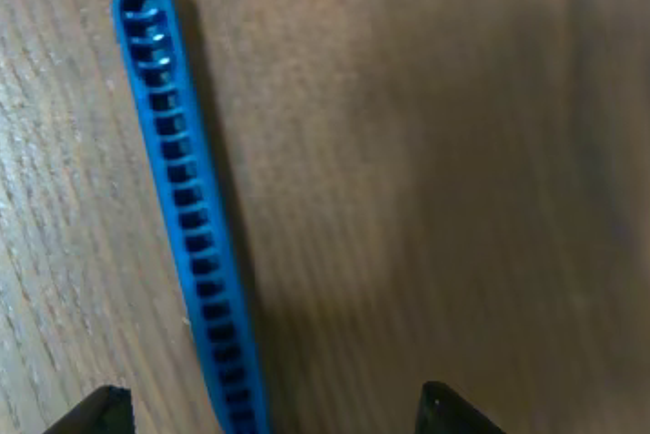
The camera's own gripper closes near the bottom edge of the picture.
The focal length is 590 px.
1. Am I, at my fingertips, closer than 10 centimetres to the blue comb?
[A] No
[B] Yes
[B] Yes
